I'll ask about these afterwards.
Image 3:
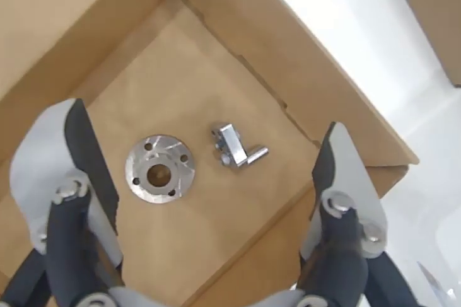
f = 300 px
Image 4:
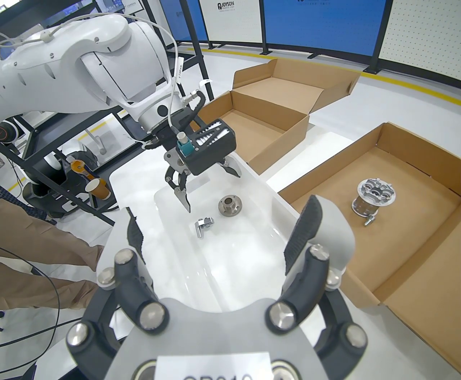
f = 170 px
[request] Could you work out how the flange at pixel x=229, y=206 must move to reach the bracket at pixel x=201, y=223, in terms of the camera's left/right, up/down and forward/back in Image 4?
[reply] left 6.1 cm, down 3.5 cm, back 0.7 cm
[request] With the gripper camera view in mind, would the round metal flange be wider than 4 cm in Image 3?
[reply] yes
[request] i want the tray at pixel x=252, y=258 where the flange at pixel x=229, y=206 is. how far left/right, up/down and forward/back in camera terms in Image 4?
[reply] left 4.0 cm, up 9.0 cm, forward 5.9 cm
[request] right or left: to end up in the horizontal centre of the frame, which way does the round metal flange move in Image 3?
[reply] right
